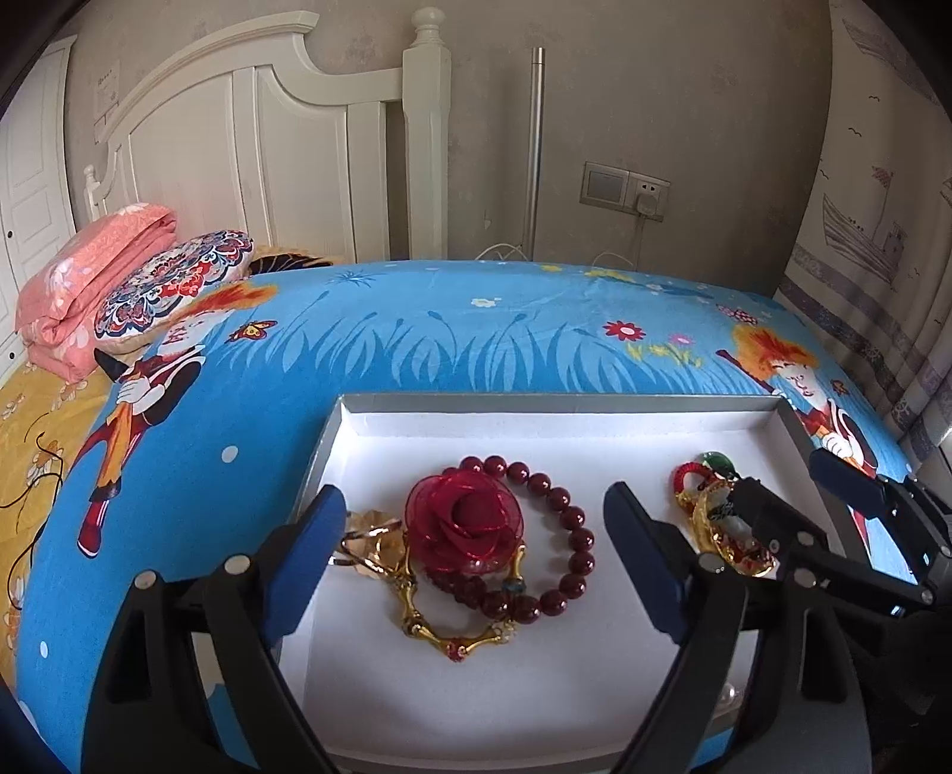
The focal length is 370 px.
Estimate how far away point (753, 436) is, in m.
0.203
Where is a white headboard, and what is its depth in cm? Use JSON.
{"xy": [236, 133], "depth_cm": 56.3}
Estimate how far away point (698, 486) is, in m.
0.172
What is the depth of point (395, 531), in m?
0.145
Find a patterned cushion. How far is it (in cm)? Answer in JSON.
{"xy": [226, 259], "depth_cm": 49.9}
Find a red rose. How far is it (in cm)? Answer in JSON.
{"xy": [464, 520], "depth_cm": 12.9}
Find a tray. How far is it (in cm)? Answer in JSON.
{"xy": [553, 699], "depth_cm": 10.4}
